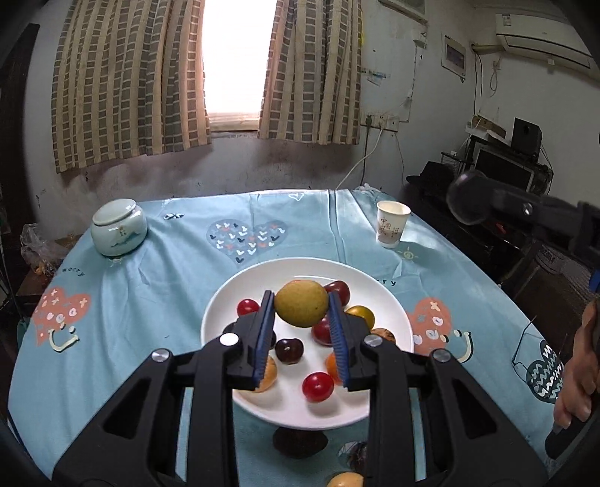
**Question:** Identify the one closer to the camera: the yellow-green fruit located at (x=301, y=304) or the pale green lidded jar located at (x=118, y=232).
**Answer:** The yellow-green fruit

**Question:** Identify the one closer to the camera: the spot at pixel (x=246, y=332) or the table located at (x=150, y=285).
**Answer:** The spot at pixel (x=246, y=332)

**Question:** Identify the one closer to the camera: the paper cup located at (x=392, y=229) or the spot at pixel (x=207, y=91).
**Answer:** The paper cup located at (x=392, y=229)

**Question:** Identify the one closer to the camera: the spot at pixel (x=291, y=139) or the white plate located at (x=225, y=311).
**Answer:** The white plate located at (x=225, y=311)

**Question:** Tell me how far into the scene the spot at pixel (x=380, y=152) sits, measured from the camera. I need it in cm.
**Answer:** Around 116.4cm

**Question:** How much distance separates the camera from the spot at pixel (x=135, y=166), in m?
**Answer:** Around 0.854m

